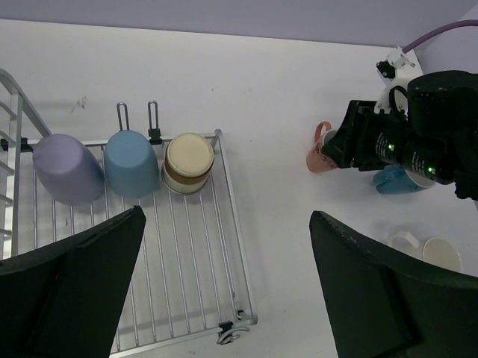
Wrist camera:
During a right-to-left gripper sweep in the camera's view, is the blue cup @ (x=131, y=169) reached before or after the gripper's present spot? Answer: after
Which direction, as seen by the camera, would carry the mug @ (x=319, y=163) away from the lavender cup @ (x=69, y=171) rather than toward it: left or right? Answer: right
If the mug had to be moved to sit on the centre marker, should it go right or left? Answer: left
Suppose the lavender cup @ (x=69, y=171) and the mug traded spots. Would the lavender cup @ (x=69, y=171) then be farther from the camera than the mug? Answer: yes
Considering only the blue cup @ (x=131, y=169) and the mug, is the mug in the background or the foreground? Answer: the background
